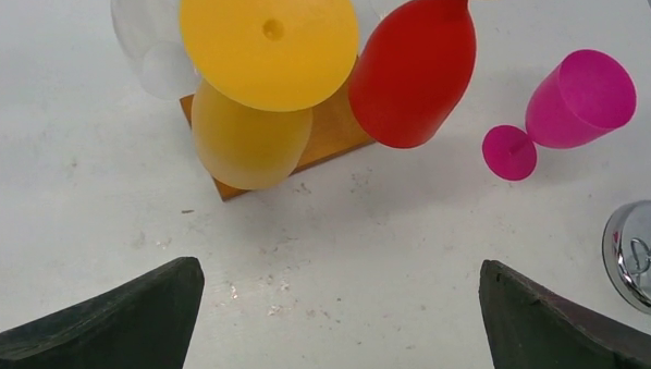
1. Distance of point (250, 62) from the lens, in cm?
20.1 cm
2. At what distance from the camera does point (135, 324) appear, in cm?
10.6 cm
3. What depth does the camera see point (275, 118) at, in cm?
26.6 cm
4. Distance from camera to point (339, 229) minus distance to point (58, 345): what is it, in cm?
44.2 cm
